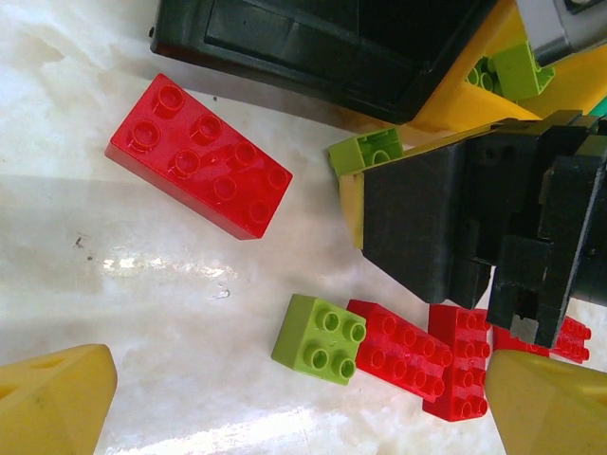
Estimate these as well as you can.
For the lime lego seen at <321, 338> to get to the larger red lego seen at <199, 156>, it must be dragged across the image to the left.
The way the orange bin seen at <455, 100> must go, vertically in the frame, to land at the lime lego seen at <321, 338> is down.
Carrying the orange bin seen at <455, 100> to the larger red lego seen at <199, 156> means a horizontal move to the left in the frame.
Looking at the image, the larger red lego seen at <199, 156> is positioned relative to the lime lego seen at <321, 338> in this vertical direction: up.
